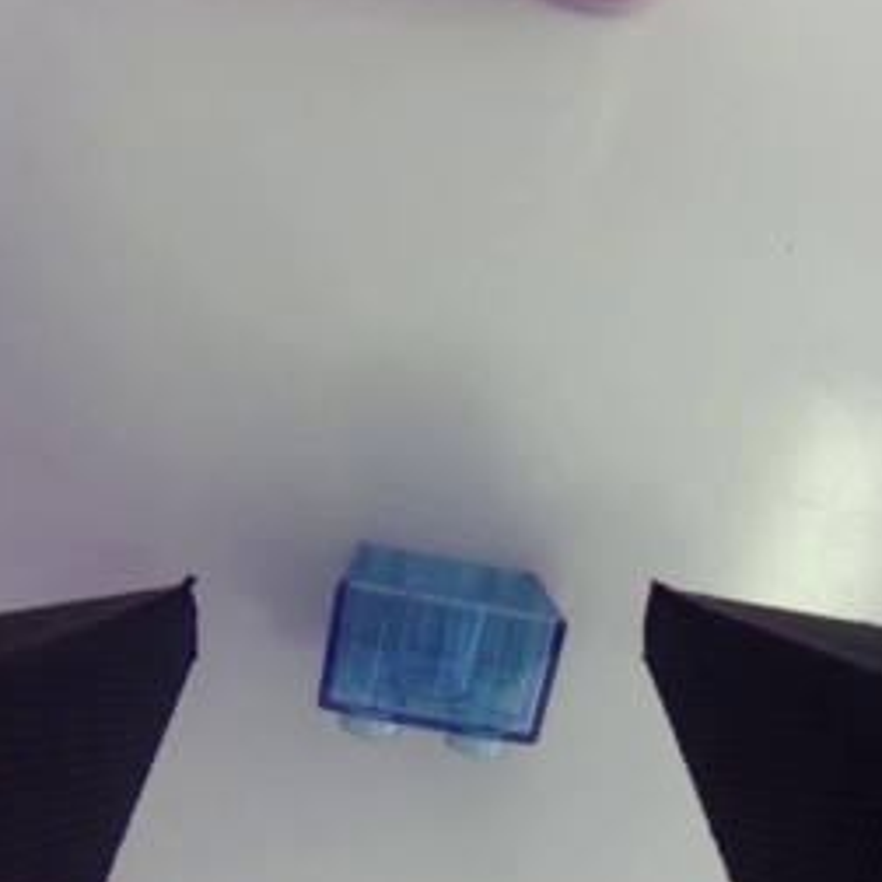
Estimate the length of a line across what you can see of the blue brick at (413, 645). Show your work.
True size ≈ 3.1 cm
Opposite edges: (330, 630), (554, 671)
Size in the image = sqrt((554 - 330)^2 + (671 - 630)^2) = 228 px
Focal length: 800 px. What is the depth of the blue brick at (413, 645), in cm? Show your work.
Depth = focal length * true size / size in the image = 800 * 3.1 / 228 = 10.9 cm
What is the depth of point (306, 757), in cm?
13.4
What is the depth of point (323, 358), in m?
0.135
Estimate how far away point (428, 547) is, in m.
0.134
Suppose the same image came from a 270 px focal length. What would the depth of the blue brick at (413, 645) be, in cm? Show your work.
Depth = focal length * true size / size in the image = 270 * 3.1 / 228 = 3.7 cm
